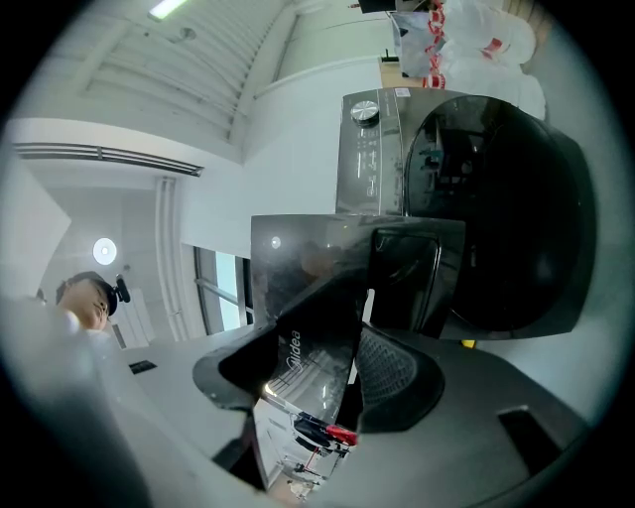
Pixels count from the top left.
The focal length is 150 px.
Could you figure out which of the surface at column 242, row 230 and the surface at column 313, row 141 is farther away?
surface at column 242, row 230

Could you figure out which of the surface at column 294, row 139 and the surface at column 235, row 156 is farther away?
surface at column 235, row 156

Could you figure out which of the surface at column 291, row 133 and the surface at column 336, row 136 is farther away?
surface at column 291, row 133

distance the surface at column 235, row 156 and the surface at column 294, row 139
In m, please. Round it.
0.8

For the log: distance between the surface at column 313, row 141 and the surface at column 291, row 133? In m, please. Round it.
0.3

